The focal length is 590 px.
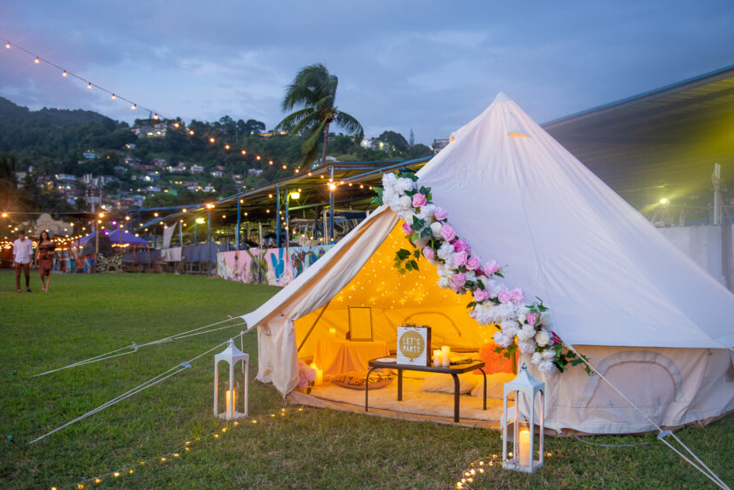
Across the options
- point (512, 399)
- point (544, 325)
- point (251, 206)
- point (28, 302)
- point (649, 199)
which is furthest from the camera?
point (251, 206)

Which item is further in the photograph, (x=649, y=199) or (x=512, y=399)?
(x=649, y=199)

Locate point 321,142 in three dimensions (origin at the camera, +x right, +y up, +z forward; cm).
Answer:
(-214, 478, 2758)

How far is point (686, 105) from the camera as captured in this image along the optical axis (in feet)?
29.0

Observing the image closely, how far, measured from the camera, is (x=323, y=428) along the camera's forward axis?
425cm

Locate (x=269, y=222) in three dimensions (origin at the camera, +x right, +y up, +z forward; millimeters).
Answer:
(-4833, 1129, 29387)

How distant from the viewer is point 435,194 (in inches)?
182

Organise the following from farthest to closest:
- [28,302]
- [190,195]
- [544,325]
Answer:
[190,195], [28,302], [544,325]

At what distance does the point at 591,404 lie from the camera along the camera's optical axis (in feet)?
12.8

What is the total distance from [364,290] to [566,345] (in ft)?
9.86

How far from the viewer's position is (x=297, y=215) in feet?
77.8

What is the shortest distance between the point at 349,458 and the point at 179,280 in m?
19.8

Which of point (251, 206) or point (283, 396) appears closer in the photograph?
point (283, 396)

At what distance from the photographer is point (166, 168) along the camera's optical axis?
47.9m

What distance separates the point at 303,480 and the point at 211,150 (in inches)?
845

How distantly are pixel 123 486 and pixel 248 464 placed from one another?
0.68 m

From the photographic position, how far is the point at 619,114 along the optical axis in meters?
9.32

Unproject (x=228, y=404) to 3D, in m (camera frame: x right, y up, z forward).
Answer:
(-1.04, -1.21, 4.48)

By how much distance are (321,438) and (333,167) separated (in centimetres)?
1103

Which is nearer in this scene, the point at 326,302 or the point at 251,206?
the point at 326,302

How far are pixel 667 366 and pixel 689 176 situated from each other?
13474 mm

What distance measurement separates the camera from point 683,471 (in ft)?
10.9

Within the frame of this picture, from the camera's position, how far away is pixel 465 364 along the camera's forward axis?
4.84 meters
